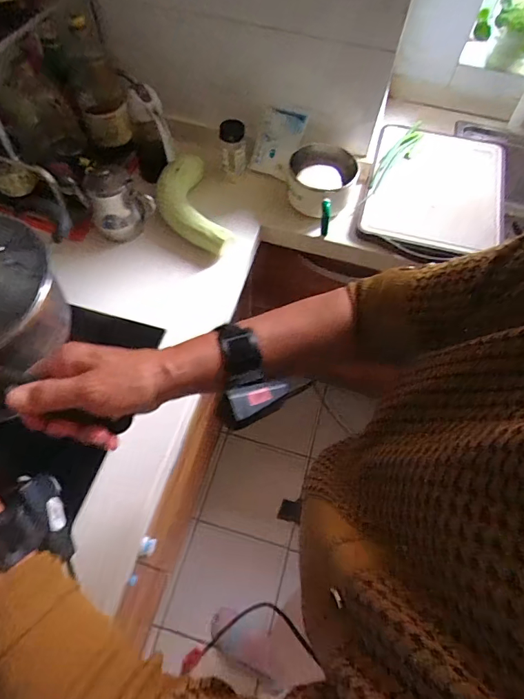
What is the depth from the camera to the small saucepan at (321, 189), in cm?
95.3
